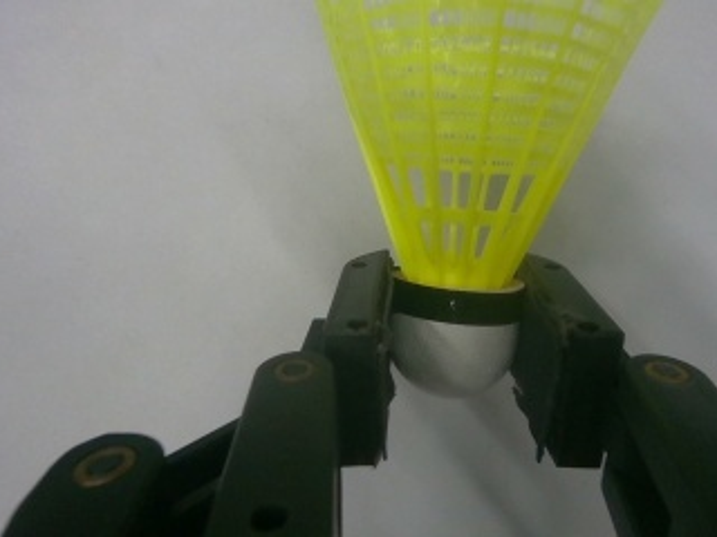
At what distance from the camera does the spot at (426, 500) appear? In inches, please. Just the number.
5.2
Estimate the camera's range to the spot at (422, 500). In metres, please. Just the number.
0.133
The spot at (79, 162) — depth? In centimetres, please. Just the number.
15.9
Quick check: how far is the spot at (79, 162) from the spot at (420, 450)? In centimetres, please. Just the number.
13.6
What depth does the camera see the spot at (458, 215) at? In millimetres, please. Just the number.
69
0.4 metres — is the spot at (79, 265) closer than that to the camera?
Yes.
